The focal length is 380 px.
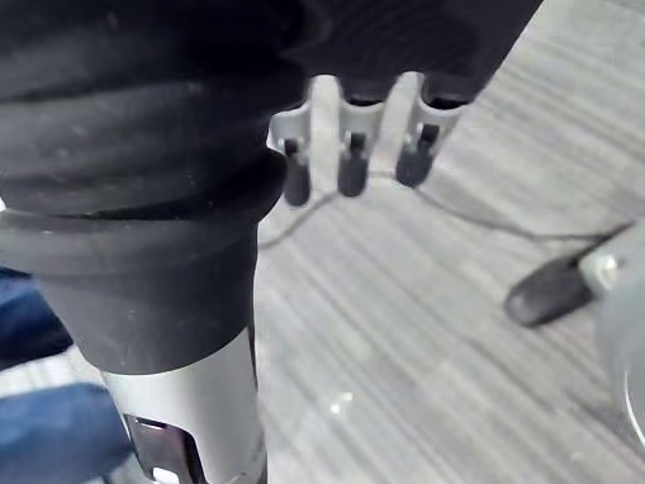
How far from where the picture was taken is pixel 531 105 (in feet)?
1.833

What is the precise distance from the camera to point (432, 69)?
0.088 meters

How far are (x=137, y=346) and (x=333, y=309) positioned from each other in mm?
640

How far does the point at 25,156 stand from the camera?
1.77 inches

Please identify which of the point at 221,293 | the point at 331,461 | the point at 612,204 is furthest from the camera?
the point at 331,461

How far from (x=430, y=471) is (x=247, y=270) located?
64.4cm

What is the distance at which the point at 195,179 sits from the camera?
0.054 m

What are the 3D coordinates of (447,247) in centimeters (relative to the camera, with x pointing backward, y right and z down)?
(-59.9, 19.5, 0.9)

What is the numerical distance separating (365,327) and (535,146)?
1.240 ft

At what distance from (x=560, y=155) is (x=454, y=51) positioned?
549 mm

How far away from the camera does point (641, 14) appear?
509 millimetres

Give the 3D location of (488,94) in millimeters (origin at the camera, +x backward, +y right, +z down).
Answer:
(-587, 251, -223)

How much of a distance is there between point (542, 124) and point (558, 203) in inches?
4.54

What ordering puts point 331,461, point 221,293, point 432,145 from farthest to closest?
point 331,461 > point 432,145 > point 221,293

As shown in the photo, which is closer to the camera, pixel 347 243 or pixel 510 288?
pixel 510 288

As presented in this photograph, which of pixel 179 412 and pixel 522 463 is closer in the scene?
pixel 179 412

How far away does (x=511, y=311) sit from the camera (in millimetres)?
549

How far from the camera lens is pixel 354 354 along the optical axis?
660 millimetres

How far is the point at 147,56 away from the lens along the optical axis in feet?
0.149

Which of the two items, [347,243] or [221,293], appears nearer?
[221,293]

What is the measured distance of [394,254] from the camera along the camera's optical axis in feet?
2.099

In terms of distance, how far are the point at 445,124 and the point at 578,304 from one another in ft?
1.606

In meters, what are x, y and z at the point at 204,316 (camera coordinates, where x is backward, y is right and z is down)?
(-0.061, -0.019, 0.012)
